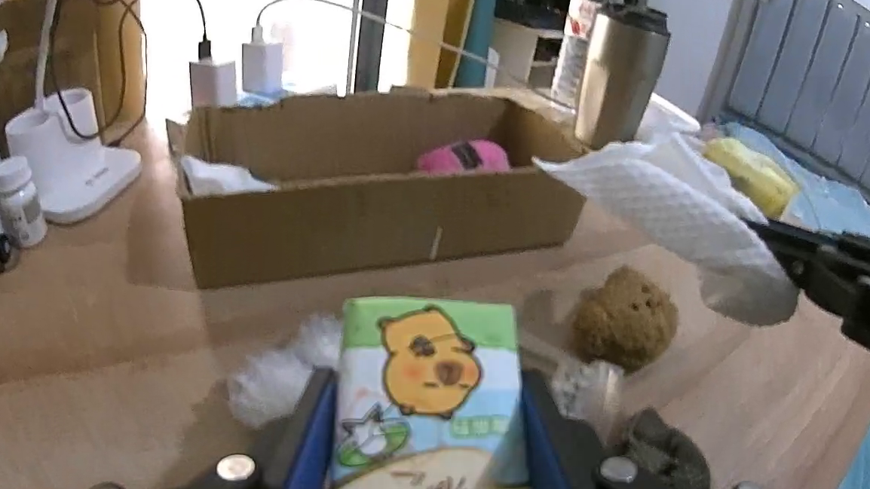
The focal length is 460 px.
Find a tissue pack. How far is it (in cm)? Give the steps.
Pixel: (427, 421)
Edges: (337, 420), (519, 420)
Apparent size = 519 - 337 = 182 px
Physical size ≈ 4.2 cm
Distance from the camera = focal length · physical size / apparent size = 460 · 4.2 / 182 = 10.6 cm
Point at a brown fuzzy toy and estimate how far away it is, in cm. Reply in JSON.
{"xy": [627, 318], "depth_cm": 23.7}
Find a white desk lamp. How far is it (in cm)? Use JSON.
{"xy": [81, 156], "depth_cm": 29.8}
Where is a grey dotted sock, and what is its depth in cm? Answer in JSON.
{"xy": [661, 447], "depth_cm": 18.3}
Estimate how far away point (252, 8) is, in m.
1.508
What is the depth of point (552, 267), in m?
0.310
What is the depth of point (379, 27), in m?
1.227
